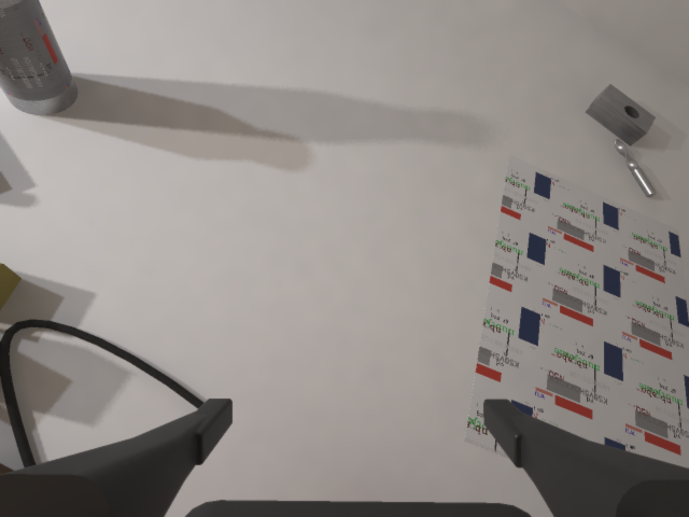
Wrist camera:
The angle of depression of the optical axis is 61 degrees.
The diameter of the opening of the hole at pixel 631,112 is 0.8 inches.
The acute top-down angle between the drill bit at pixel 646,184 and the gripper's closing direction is 74 degrees.
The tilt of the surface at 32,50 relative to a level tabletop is 90 degrees.
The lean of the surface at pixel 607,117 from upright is 0 degrees.
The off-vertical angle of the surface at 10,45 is 0 degrees.
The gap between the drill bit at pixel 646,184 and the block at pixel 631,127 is 0.5 inches.
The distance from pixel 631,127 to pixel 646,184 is 3.0 inches.
